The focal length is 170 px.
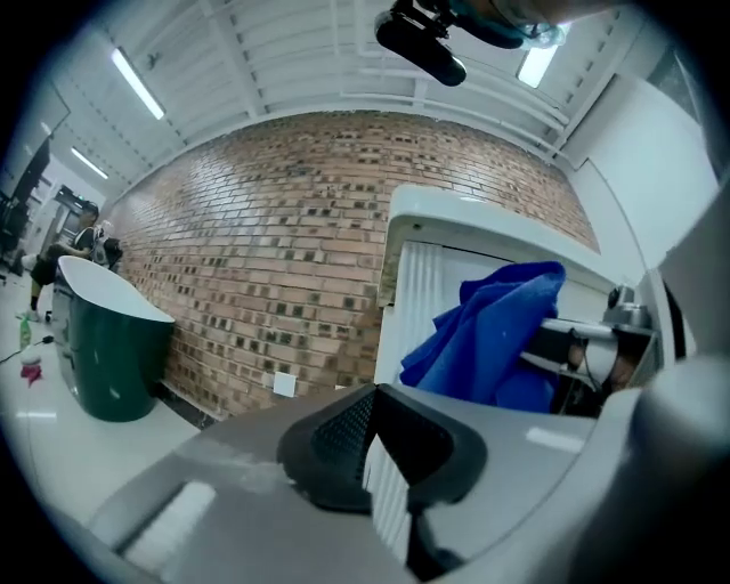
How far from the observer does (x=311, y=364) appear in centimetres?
61.2

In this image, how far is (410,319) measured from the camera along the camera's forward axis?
18.4cm

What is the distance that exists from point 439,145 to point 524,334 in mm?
1411

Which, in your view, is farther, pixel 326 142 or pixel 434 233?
pixel 326 142

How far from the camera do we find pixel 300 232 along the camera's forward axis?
74.7 cm

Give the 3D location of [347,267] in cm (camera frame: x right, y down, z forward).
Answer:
(-9.7, -12.4, 70.1)

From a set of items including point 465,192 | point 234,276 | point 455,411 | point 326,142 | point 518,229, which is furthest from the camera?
point 326,142

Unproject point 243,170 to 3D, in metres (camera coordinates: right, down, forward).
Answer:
(-0.906, -0.907, 0.897)

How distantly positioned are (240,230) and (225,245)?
0.375 ft

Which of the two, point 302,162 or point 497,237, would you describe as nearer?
point 497,237

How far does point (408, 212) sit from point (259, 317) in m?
0.727

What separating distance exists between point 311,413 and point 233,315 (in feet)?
2.764

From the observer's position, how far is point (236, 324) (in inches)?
25.48

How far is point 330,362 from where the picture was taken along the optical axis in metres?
0.614

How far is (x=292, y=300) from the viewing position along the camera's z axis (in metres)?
0.671

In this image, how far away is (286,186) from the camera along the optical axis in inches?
32.53

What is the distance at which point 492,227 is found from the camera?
6.36 inches
